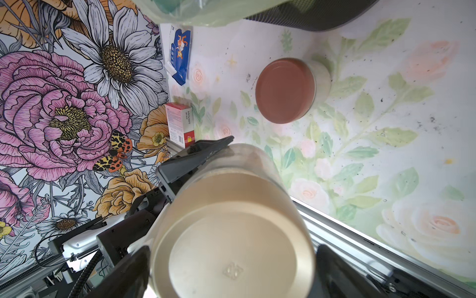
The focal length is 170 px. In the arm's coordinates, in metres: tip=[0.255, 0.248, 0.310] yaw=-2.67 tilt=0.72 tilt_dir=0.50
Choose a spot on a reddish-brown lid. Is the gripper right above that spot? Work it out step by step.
Reddish-brown lid: at (284, 90)
Spot straight below the gripper: (234, 250)
Offset right in the picture ≈ -0.068 m (measured parallel to the ground, though from here the point appears right of the landing spot)
Offset up in the picture ≈ 0.057 m
Picture right, in the arm's axes = (cos(yaw), sin(yaw)) = (cos(-2.67), sin(-2.67)) = (-0.891, -0.454)
Picture up, in the arm's axes = (-sin(yaw), cos(yaw)) = (0.454, -0.891)
Move = offset right × picture right + offset up × picture up = -0.068 × (-0.891, -0.454) + 0.057 × (0.454, -0.891) = (0.086, -0.020) m
New position = tip + move = (0.255, 0.248) + (0.086, -0.020) = (0.341, 0.228) m
Length of the move = √(0.086² + (-0.020)²) = 0.088 m
Lined up (within 0.02 m)? 0.088 ≥ 0.02, so no
